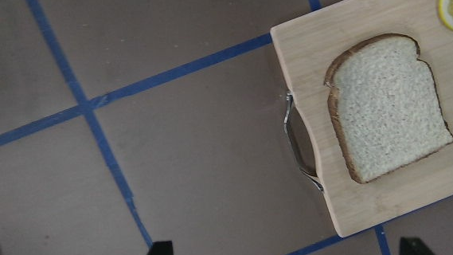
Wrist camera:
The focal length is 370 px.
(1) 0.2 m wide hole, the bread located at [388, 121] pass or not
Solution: yes
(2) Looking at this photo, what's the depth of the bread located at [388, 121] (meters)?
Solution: 0.361 m
